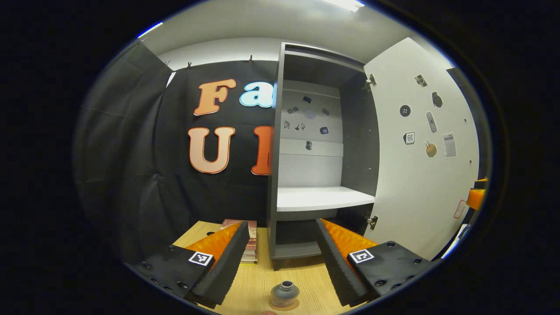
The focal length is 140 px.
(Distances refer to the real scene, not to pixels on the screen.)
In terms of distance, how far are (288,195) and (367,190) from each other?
0.299 m

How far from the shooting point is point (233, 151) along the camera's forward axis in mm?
739

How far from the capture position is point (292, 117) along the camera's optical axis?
62.3 cm

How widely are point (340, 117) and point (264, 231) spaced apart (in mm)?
817

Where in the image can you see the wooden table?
(256, 280)

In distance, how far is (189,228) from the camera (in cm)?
72.5

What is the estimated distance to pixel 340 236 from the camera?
0.099 metres

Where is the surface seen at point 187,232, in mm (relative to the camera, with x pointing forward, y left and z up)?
(534, 489, -447)

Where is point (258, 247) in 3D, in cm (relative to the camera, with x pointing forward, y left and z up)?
(53.5, 9.6, -47.0)

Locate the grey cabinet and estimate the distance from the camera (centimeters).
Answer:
[274,175], 32.5 centimeters

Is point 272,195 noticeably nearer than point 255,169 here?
Yes

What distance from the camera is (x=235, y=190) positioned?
2.426 feet

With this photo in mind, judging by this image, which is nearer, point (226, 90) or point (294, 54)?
point (294, 54)

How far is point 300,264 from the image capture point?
40.7cm

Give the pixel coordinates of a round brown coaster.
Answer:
(294, 305)

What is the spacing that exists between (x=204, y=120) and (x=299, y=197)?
0.732 metres

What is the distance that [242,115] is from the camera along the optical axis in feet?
2.487

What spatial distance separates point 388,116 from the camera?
1.079 feet

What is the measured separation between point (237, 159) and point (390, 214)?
0.745 meters

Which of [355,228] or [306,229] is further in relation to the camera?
[306,229]
